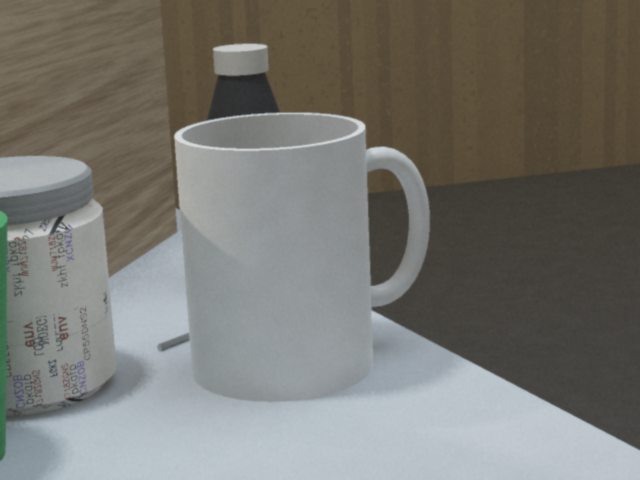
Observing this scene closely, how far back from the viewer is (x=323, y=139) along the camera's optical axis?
24.60 inches

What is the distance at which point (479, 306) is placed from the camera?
3367mm

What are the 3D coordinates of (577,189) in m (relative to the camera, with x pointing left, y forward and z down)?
(-0.882, 4.506, -0.173)

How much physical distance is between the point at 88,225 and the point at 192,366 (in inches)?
3.35

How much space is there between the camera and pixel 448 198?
4462 mm

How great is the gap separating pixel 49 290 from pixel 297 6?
3868 mm

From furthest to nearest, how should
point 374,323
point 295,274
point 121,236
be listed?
1. point 121,236
2. point 374,323
3. point 295,274

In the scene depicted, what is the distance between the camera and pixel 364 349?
0.600 m

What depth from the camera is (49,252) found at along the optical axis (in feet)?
1.835

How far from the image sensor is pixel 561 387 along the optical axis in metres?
2.829

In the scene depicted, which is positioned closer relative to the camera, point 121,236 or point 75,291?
point 75,291

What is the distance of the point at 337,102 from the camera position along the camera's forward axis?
4.469 metres

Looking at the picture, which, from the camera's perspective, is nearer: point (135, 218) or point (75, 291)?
point (75, 291)

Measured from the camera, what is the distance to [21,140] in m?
0.671

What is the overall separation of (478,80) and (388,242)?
903 millimetres

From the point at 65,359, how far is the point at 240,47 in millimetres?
232

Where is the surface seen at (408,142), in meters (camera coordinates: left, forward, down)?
(-0.308, 4.576, -0.339)

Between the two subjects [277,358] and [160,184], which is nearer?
[277,358]

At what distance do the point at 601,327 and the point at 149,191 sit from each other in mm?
2497

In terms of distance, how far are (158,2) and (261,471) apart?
396 millimetres

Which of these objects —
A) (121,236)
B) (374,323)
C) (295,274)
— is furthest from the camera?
(121,236)

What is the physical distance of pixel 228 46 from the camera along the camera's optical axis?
73.6 cm

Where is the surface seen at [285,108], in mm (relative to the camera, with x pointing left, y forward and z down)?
(116, 4425, -442)
